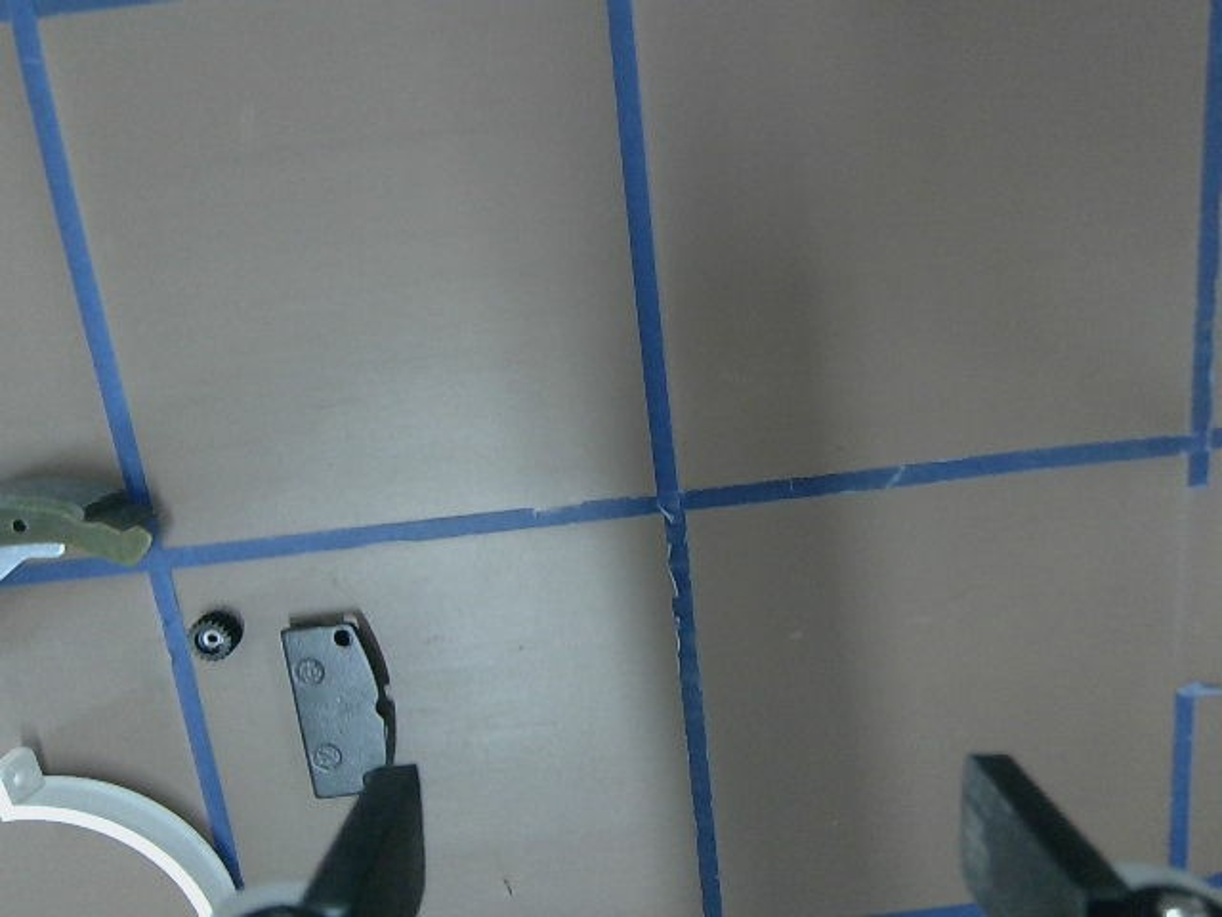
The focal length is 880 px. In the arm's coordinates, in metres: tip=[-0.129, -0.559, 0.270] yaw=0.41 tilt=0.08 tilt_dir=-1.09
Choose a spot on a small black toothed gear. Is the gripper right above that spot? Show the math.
Small black toothed gear: pixel (218, 631)
Where the gripper would land: (639, 481)
Offset right in the picture ≈ -0.197 m
Offset up in the picture ≈ -0.067 m
Picture right, in the arm's axes = (cos(yaw), sin(yaw)) = (cos(0.41), sin(0.41)) = (0.917, 0.399)
Picture up, in the arm's axes = (-sin(yaw), cos(yaw)) = (-0.399, 0.917)
Move = offset right × picture right + offset up × picture up = -0.197 × (0.917, 0.399) + (-0.067) × (-0.399, 0.917) = (-0.154, -0.140) m
New position = tip + move = (-0.129, -0.559) + (-0.154, -0.140) = (-0.283, -0.699) m
Distance to move = √((-0.154)² + (-0.140)²) = 0.208 m
Lined up (within 0.02 m)? 0.208 ≥ 0.02, so no
